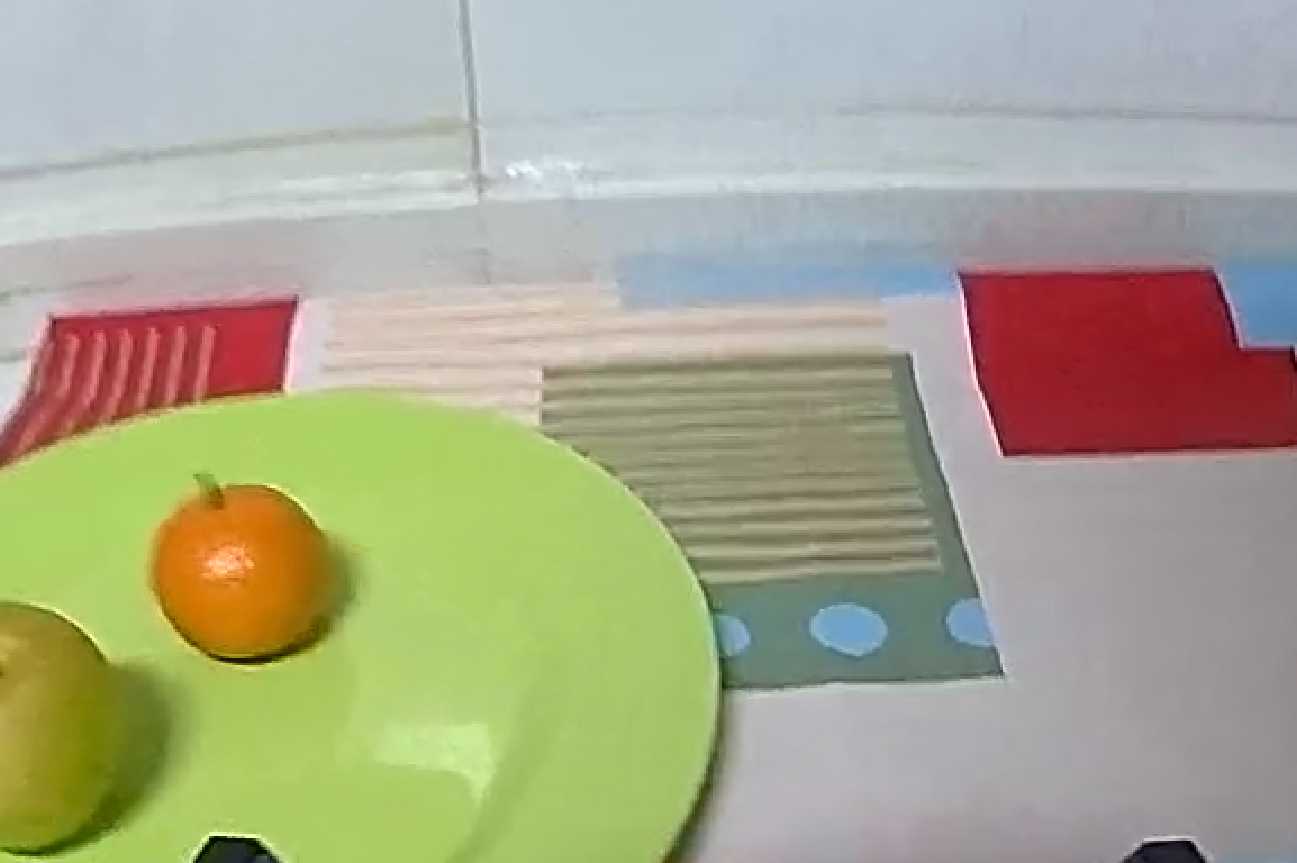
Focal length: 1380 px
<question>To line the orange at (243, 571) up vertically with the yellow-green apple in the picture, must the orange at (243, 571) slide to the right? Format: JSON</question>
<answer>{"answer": "no"}</answer>
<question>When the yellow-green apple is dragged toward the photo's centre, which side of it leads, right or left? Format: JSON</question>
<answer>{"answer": "right"}</answer>
